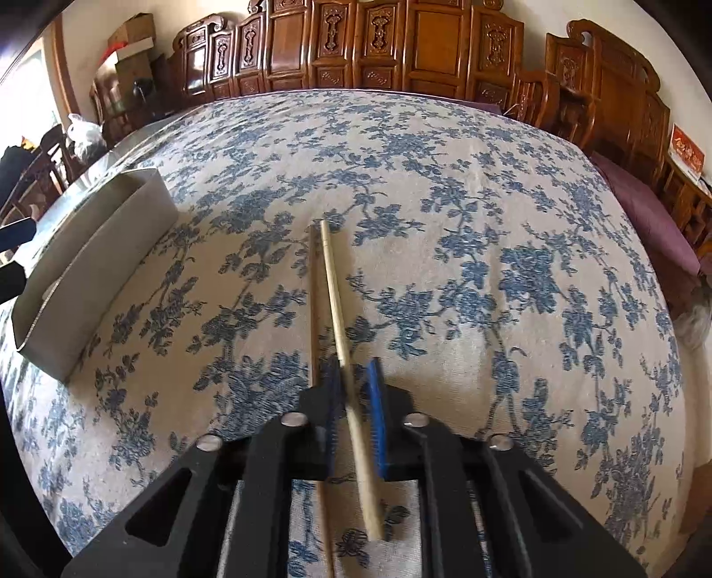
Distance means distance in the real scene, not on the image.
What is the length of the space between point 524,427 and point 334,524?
10.1 cm

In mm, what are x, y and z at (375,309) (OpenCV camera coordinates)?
(12, 5, 152)

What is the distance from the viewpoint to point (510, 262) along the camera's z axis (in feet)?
0.557

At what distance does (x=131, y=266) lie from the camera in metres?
0.176

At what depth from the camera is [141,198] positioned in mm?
165

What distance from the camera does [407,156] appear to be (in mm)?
261

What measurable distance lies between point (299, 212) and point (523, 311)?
6.95 inches

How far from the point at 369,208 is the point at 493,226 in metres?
0.101

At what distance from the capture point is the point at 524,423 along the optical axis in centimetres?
10.9

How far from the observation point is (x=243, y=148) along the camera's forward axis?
0.297 metres

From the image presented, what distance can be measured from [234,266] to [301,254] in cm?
4.8

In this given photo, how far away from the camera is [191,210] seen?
22.4cm

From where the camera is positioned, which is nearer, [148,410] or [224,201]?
[148,410]

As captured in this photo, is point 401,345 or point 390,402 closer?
point 390,402

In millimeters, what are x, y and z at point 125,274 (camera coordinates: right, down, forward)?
(-194, -21, 171)

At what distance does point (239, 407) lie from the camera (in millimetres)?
121

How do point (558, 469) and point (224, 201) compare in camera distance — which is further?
point (224, 201)

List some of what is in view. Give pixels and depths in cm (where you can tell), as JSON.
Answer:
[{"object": "light chopstick", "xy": [333, 294], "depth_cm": 15.7}, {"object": "tray", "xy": [93, 266]}, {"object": "darker chopstick", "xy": [315, 320], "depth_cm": 14.9}]
